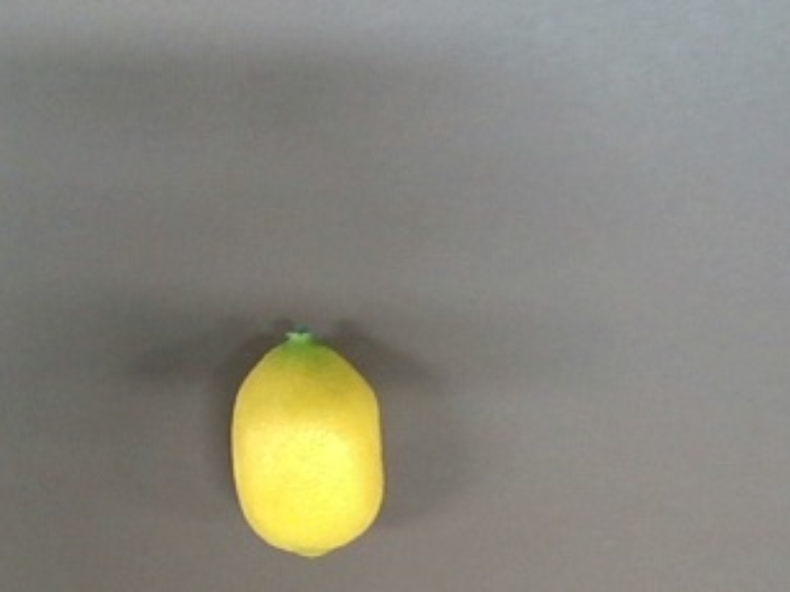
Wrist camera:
Edge to edge, how wide is the lemon? Use m. Round it. Number only.
0.06

The lemon — how long is it? Use m. Round it. Number only.
0.09

